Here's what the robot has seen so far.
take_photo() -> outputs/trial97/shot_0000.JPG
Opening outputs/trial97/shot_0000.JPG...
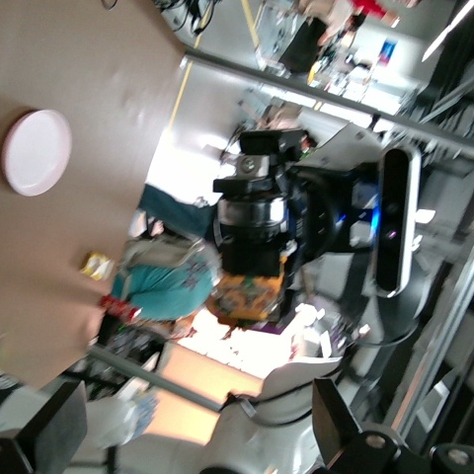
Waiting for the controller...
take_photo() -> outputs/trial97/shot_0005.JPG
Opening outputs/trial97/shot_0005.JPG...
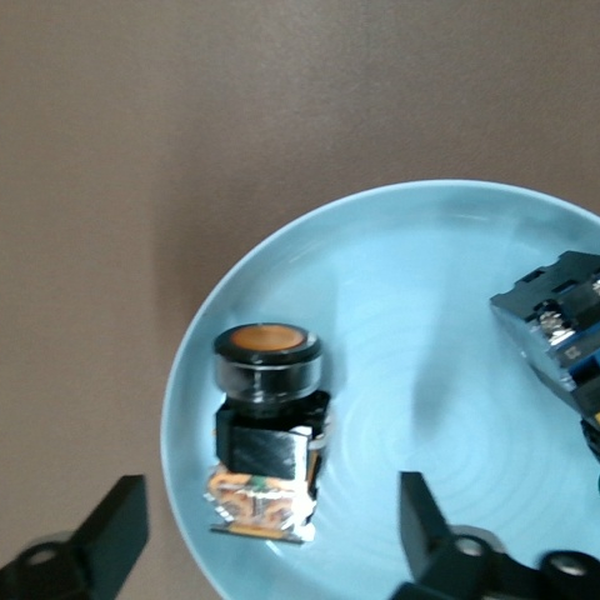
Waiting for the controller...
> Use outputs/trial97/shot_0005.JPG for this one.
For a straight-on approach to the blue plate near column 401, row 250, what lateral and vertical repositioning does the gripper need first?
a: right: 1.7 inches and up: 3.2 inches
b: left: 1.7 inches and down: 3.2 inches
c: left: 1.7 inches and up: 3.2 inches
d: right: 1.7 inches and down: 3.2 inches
a
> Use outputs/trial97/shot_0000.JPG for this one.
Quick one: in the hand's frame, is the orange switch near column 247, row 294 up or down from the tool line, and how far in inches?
up: 0.3 inches
